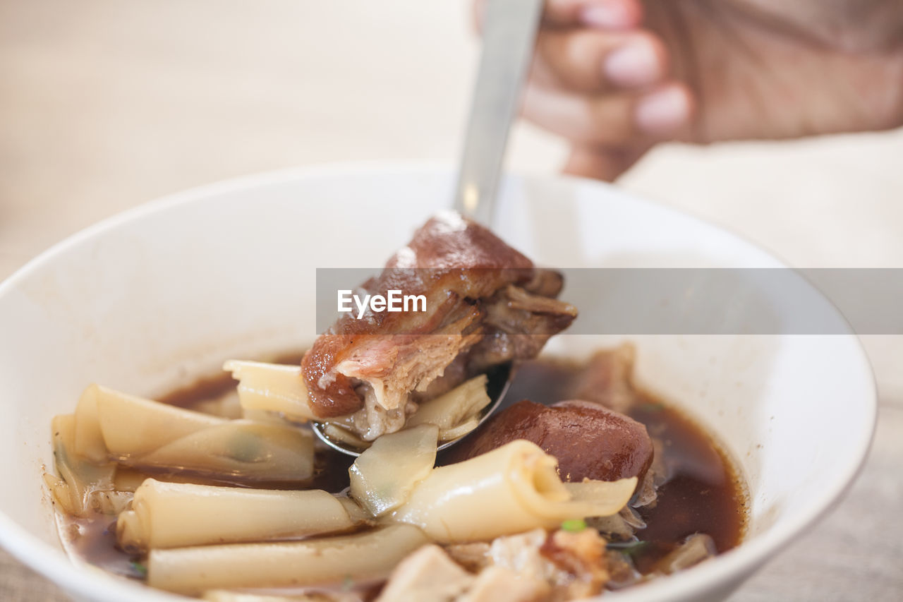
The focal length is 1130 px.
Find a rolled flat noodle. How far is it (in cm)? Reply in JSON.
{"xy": [283, 560], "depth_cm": 18.9}
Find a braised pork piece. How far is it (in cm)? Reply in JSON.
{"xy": [440, 334], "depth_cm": 21.7}
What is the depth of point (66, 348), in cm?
22.6
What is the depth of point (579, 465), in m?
0.20
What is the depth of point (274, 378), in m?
0.22
